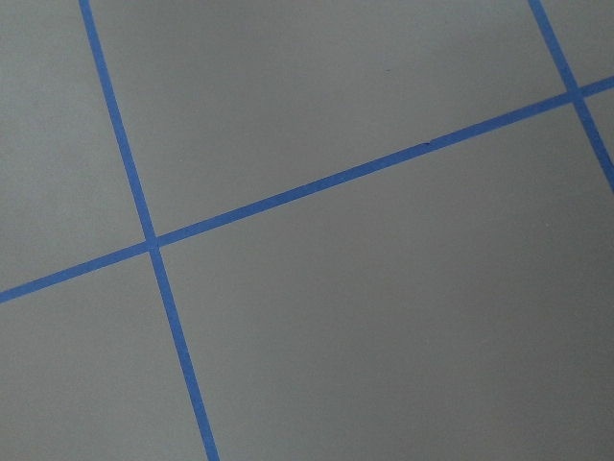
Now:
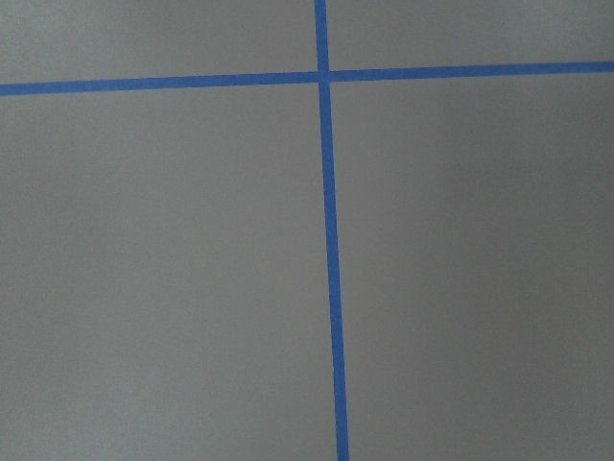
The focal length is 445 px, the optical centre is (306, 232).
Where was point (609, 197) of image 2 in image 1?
[457, 278]
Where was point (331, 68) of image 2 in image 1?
[158, 234]
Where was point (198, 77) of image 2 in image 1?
[47, 275]
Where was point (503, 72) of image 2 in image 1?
[317, 188]
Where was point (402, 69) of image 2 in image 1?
[223, 214]
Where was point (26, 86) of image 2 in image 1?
out of view
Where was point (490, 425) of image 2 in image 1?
out of view
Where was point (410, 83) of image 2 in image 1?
[233, 224]
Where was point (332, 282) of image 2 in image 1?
[209, 436]
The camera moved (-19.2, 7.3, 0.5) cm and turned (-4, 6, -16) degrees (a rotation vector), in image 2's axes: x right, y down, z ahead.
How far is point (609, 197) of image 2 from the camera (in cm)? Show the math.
Same point in image 1: (457, 278)
Lens distortion: small
With the camera's turn undone = (457, 278) rotated by (4, -6, 16) degrees = (393, 278)
Parallax in x = 393 - 609 = -216 px
Pixels from centre = 393 - 306 = 87 px
Depth = (focal length · move right - pixels from centre · move ahead) / parallax = (445 · (-19.2) - 87 · 0.5) / (-216) = (-8544 - 43.5) / (-216) = -8587.5 / (-216) = 39.8 cm
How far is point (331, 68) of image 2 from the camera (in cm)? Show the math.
Same point in image 1: (158, 234)
Lens distortion: small
With the camera's turn undone = (158, 234) rotated by (4, -6, 16) degrees = (114, 153)
Parallax in x = 114 - 331 = -217 px
Pixels from centre = 114 - 306 = -192 px
Depth = (focal length · move right - pixels from centre · move ahead) / parallax = (445 · (-19.2) - (-192) · 0.5) / (-217) = (-8544 - (-96)) / (-217) = -8448 / (-217) = 38.9 cm
